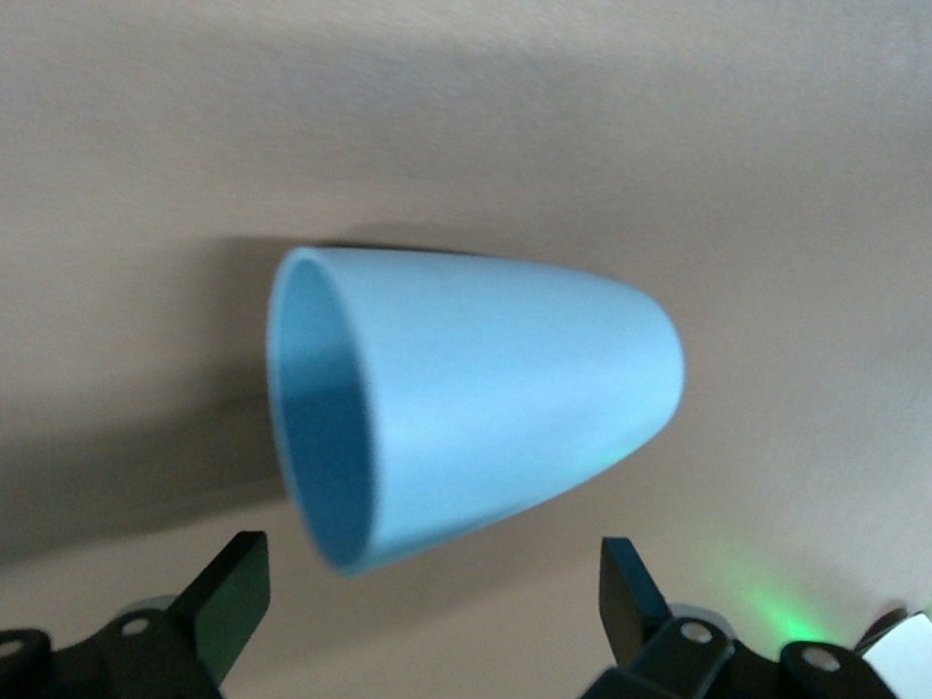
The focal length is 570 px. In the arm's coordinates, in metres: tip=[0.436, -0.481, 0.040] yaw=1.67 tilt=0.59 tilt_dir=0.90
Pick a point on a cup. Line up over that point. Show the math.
Cup: at (481, 399)
Going straight down, the gripper lands at: (386, 480)
Gap right in the image ≈ 0.003 m
Gap up in the image ≈ 0.072 m
Image right, in the arm's axes = (cos(yaw), sin(yaw)) = (cos(1.67), sin(1.67)) = (-0.099, 0.995)
Image up, in the arm's axes = (-sin(yaw), cos(yaw)) = (-0.995, -0.099)
Move = gap right * image right + gap up * image up = 0.003 * (-0.099, 0.995) + 0.072 * (-0.995, -0.099) = (-0.072, -0.004) m
New position = tip + move = (0.436, -0.481) + (-0.072, -0.004) = (0.364, -0.485) m
Length of the move = sqrt((-0.072)^2 + (-0.004)^2) = 0.072 m
Lined up already (within 0.02 m)? 0.072 >= 0.02, so no
